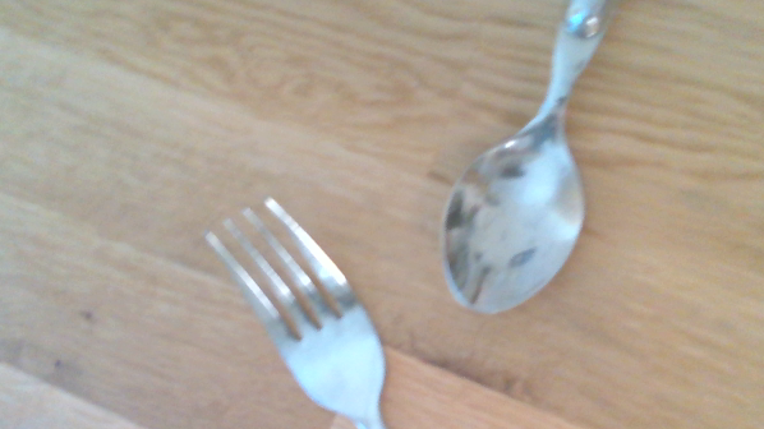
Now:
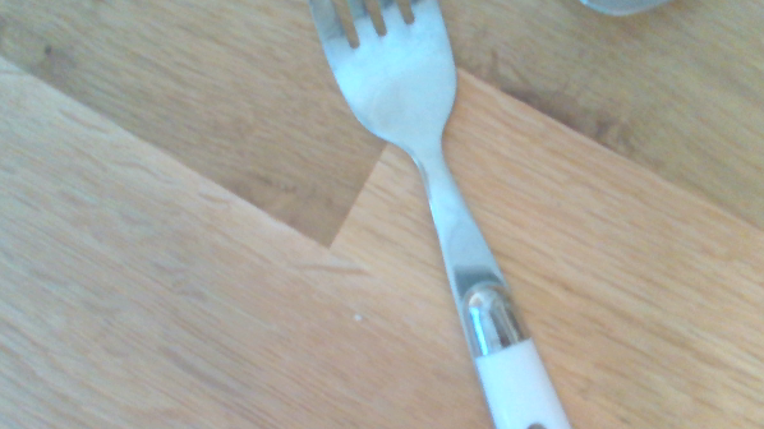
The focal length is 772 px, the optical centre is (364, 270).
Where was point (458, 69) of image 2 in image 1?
[385, 348]
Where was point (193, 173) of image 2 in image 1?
out of view
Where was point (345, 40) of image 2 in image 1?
[290, 334]
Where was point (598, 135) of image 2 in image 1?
[507, 390]
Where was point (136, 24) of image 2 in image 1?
[124, 334]
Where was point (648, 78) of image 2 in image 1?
[539, 340]
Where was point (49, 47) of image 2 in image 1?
[58, 361]
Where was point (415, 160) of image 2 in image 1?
[361, 424]
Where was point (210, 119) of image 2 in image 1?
[192, 404]
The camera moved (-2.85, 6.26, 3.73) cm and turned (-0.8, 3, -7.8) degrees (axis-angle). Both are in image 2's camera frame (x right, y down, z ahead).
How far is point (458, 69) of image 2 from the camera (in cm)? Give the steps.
Match in image 1: (385, 348)
Lens distortion: small
Without the rotation = (385, 348) rotated by (0.8, -3, 7.8) degrees = (335, 337)
Parallax in y = 337 - 69 = 268 px
Pixels from centre = 337 - 270 = 67 px
Depth = (focal length * move down - pixels from centre * move ahead) / parallax = (772 * 6.26 - 67 * 3.73) / 268 = (4832.72 - 249.91) / 268 = 4582.81 / 268 = 17.1 cm
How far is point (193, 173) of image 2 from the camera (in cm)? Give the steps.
Match in image 1: out of view, so can't triangulate
Depth by eye ≈ 18.1 cm
